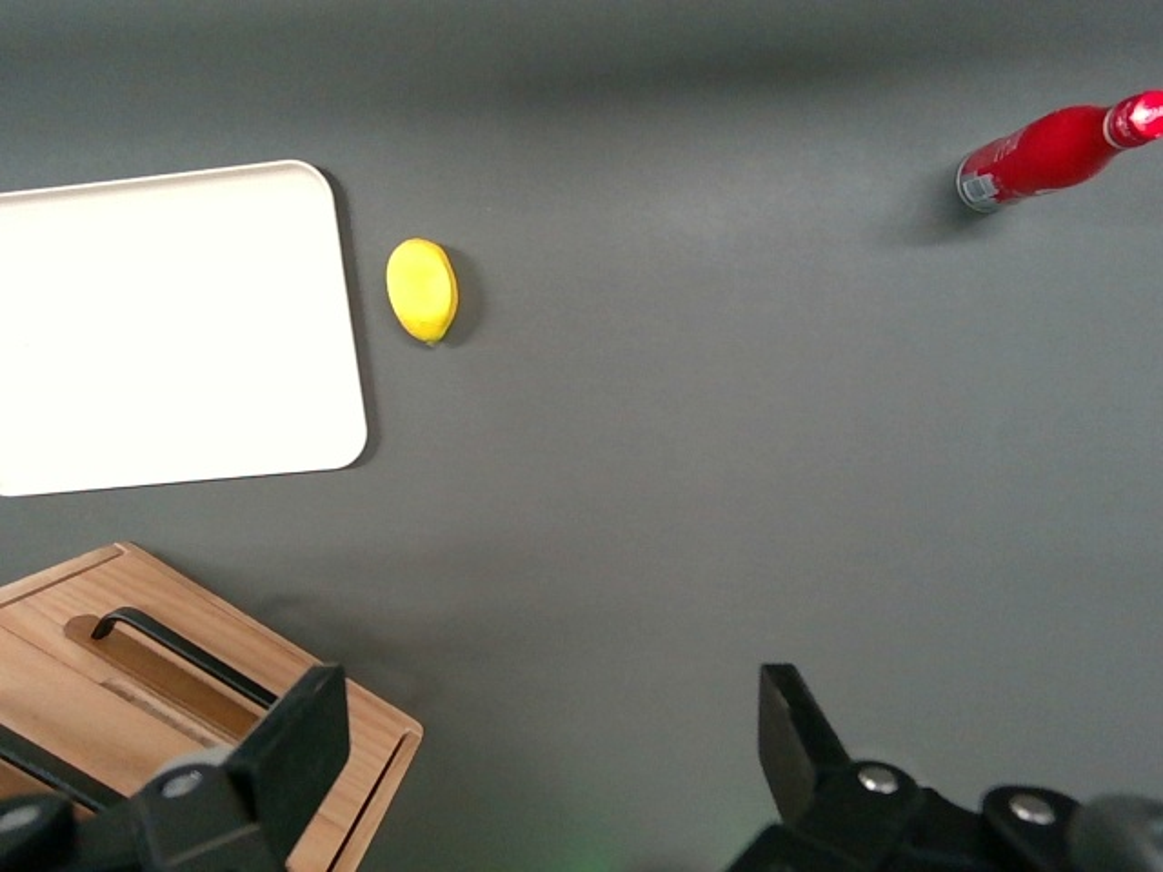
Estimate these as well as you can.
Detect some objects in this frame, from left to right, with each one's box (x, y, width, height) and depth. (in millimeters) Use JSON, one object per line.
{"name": "white tray", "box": [0, 162, 367, 334], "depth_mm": 623}
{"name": "wooden box", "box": [0, 543, 422, 329], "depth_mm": 496}
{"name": "yellow lemon", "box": [385, 238, 73, 107], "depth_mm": 571}
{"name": "red bottle", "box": [956, 91, 207, 122], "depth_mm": 419}

